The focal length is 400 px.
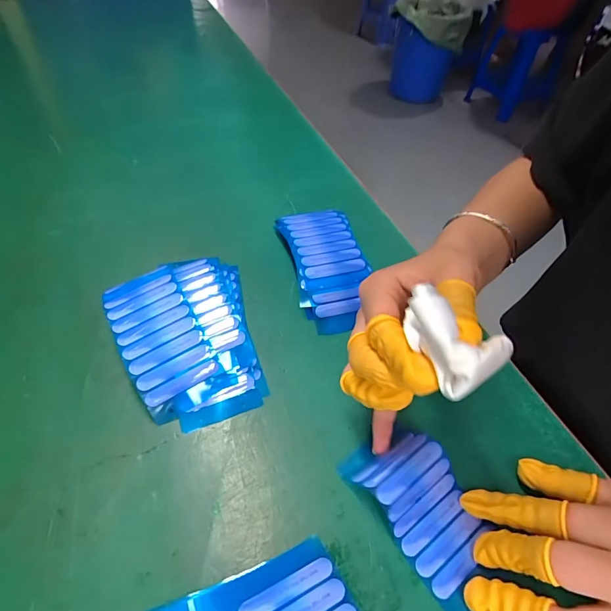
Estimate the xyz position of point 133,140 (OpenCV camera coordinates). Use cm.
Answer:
(-21.2, -20.3, 49.0)

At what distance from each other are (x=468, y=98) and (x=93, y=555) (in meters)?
2.622

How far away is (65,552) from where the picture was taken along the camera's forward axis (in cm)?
21.8

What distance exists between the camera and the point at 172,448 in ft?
0.843

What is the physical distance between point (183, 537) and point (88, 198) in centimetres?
35.1

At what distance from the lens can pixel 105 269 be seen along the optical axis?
36.1 centimetres

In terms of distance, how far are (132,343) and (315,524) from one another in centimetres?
16.6

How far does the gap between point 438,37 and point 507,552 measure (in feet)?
7.762

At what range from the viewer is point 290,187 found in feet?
1.491

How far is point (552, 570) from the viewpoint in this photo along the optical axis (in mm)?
183

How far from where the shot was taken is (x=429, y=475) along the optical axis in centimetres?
23.6

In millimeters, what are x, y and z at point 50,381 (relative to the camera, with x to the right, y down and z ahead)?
(-182, 54, 285)

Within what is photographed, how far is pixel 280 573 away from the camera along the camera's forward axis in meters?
0.210

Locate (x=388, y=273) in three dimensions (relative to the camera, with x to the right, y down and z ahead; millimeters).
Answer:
(50, -19, 238)

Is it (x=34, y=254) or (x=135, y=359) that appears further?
(x=34, y=254)

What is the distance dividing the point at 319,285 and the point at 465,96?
7.825 ft

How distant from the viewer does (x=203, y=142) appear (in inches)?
19.96

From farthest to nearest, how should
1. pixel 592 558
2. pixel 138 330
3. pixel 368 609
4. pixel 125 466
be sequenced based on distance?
pixel 138 330 > pixel 125 466 > pixel 368 609 > pixel 592 558

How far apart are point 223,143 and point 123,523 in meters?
0.438

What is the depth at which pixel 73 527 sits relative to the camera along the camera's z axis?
0.741ft

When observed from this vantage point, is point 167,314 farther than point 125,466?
Yes

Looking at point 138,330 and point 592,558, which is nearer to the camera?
point 592,558

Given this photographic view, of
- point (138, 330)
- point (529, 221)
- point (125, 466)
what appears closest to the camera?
point (125, 466)
